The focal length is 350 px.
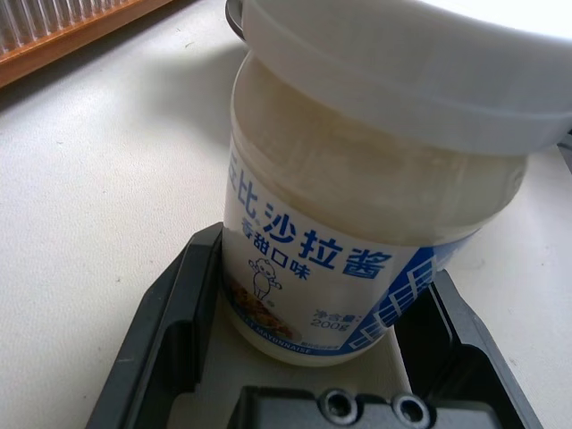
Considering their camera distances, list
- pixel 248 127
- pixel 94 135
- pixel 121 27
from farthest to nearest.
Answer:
1. pixel 121 27
2. pixel 94 135
3. pixel 248 127

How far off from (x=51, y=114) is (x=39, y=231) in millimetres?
64

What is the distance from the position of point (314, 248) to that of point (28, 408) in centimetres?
7.9

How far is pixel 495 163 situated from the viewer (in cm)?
5.7

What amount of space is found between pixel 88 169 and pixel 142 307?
86 millimetres

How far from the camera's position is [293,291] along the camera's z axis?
6.9cm

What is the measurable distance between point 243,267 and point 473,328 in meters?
0.048

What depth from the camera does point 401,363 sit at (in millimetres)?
99

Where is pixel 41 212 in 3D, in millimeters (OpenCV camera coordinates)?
(-81, -1, 116)

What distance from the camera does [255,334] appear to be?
86 millimetres

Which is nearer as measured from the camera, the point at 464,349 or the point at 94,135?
the point at 464,349

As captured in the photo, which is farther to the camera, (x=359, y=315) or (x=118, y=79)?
(x=118, y=79)

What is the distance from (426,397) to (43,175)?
14.0 centimetres

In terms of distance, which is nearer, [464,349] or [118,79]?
[464,349]

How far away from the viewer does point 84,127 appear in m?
0.146

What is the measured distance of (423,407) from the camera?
0.192 ft

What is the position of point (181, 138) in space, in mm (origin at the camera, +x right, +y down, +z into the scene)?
(-44, -33, 150)

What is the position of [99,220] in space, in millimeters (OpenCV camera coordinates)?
(-62, 1, 117)

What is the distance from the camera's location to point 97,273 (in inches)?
4.14

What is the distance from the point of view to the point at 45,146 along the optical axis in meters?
0.136

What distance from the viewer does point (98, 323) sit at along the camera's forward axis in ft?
0.315

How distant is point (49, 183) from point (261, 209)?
0.333 feet

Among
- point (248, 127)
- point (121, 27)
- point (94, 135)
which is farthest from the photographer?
point (121, 27)
